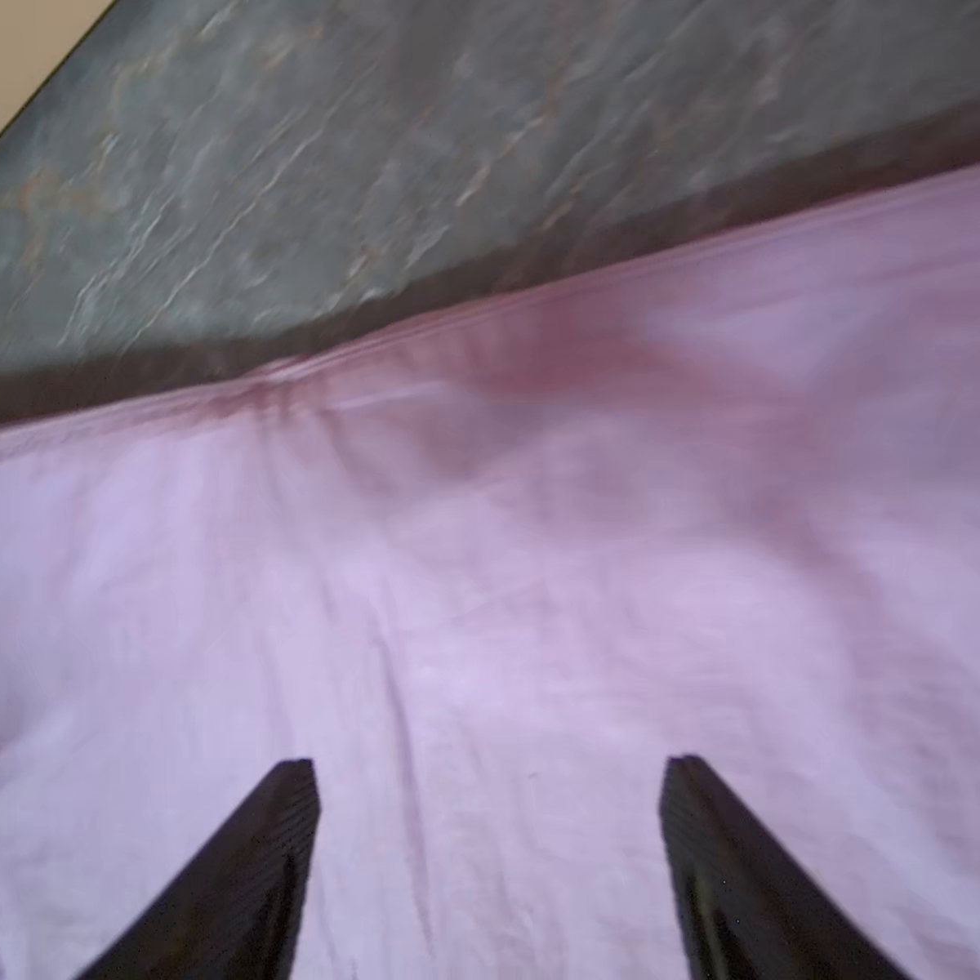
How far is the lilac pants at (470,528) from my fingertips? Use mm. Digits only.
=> 71
